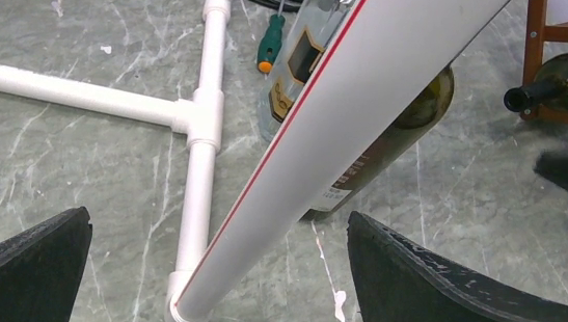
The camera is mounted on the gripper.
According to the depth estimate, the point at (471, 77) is 679 millimeters from the camera.
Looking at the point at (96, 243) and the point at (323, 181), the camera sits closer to the point at (323, 181).
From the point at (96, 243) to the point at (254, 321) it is 154 millimeters.
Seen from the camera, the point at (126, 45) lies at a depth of 487 millimeters.
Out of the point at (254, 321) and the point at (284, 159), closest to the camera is the point at (284, 159).
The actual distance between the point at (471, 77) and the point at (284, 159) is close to 612 millimeters.
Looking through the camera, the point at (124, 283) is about 364 millimeters away.
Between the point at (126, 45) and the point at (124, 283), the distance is 266 millimeters.
